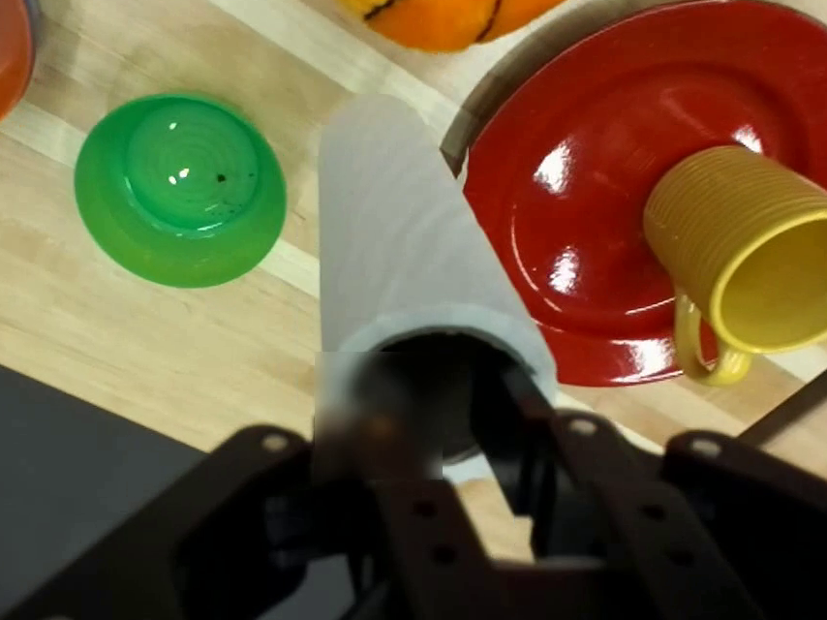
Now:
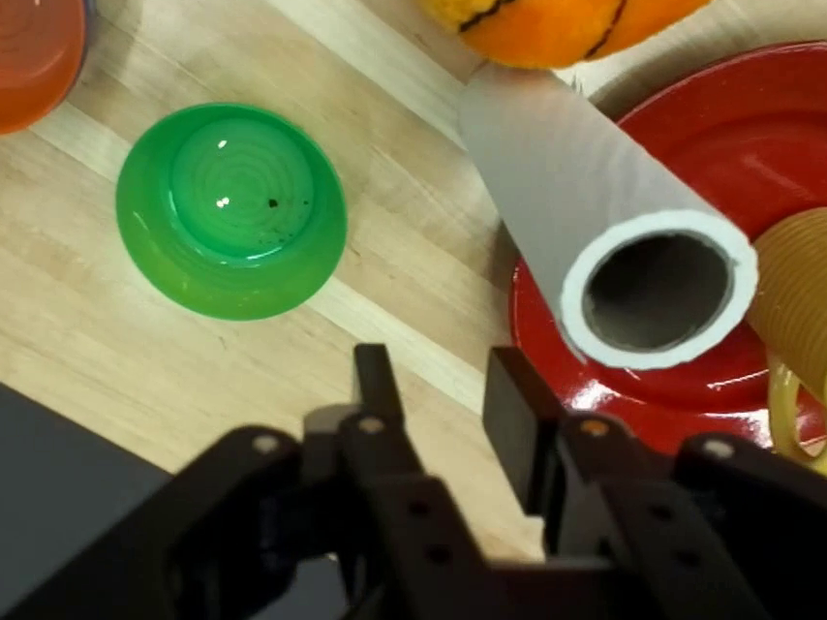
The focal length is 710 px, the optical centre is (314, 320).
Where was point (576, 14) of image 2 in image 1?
[460, 6]
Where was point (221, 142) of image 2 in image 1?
[171, 124]
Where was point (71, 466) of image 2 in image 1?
[67, 430]
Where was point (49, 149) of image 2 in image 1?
[11, 143]
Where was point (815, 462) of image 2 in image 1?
[710, 377]
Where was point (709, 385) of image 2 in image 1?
[625, 313]
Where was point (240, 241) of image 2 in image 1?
[194, 214]
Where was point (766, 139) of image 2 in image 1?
[660, 91]
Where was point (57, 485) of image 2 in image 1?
[55, 449]
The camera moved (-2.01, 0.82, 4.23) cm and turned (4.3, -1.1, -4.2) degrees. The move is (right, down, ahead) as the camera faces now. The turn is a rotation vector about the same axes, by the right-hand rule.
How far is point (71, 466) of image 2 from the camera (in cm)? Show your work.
In image 1: (67, 430)
Lens distortion: small
Without the rotation = (67, 430) rotated by (-4.3, 1.1, 4.2) degrees = (70, 466)
Shift in x = 70 - 71 = -1 px, too small to triangulate
Depth ≈ 184.2 cm
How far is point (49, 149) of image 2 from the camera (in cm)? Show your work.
In image 1: (11, 143)
Lens distortion: small
Without the rotation = (11, 143) rotated by (-4.3, 1.1, 4.2) degrees = (43, 179)
Shift in y = 179 - 149 = 30 px
Pixels from centre = 179 - 320 = -141 px
Depth = (focal length × move down - pixels from centre × move ahead) / shift = (710 × 0.82 - (-141) × 4.23) / 30 = (582.2 - (-596.43)) / 30 = 1178.63 / 30 = 39.3 cm
